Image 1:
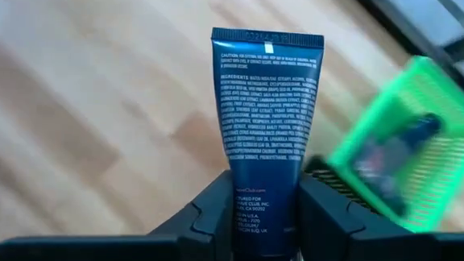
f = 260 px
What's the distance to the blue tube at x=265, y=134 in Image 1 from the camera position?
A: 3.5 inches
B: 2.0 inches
A
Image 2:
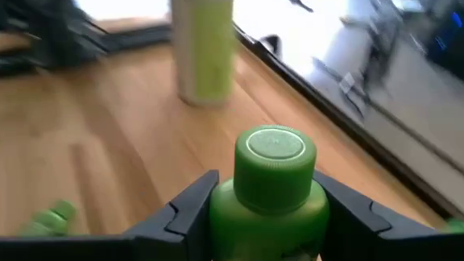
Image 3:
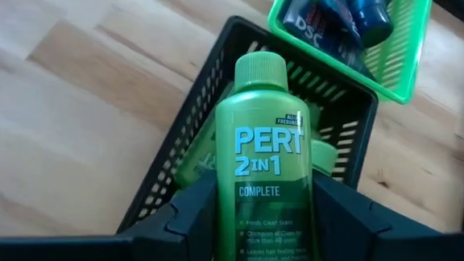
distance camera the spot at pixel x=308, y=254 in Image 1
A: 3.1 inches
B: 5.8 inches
A
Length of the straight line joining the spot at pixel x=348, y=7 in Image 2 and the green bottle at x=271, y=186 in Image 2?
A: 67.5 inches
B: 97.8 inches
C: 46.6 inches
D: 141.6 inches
D
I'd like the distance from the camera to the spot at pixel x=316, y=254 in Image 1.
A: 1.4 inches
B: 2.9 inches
B
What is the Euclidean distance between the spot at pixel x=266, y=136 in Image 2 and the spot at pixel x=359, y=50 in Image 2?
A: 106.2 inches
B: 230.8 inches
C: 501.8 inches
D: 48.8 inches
A
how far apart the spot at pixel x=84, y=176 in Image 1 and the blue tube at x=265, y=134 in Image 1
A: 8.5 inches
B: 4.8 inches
A
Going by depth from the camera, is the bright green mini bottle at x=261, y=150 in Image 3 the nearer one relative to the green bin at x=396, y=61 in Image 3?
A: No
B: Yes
B
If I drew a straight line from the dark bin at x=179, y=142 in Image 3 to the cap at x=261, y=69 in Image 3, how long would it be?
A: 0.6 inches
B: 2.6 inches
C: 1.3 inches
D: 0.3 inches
B
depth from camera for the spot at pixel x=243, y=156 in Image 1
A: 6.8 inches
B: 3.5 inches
B
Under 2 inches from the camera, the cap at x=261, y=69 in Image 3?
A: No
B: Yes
A
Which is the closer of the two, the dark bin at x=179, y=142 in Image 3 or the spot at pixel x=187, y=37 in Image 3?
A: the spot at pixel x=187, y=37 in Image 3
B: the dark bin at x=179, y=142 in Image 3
B
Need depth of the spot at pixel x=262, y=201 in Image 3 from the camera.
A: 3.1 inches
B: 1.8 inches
A
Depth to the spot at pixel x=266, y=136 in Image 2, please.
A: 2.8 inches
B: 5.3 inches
A
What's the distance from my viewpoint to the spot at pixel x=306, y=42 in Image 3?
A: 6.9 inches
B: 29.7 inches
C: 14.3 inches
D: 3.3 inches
A
